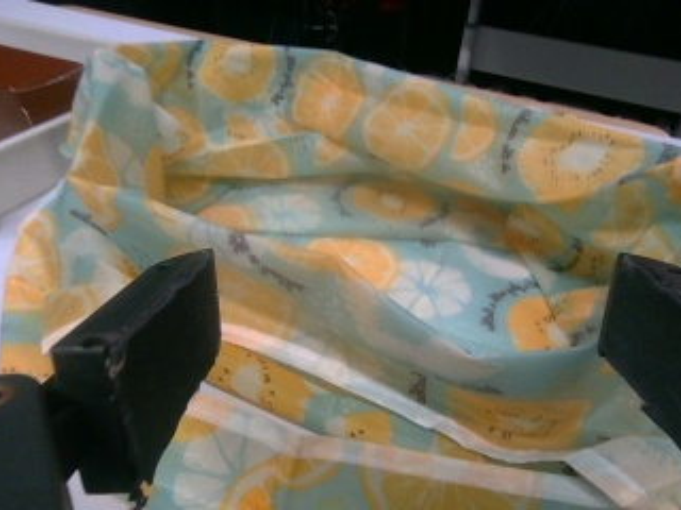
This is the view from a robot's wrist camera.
Report the depth value at the point at [473, 417]. (Unit: cm) Leave out the unit.
=> 15.0
Please compare the point at [241, 188] and the point at [420, 483] and say which is nearer to the camera.
=> point at [420, 483]
Determine the distance from the point at [665, 58] to the point at [420, 483]. (Unit: cm) Leave out the unit.
=> 177.2
Quick one: depth of the point at [286, 160], in cm? Leave out the unit.
=> 27.2
So how far away from us is the point at [307, 381] in this picture, in cm? Leave out the unit.
=> 16.2
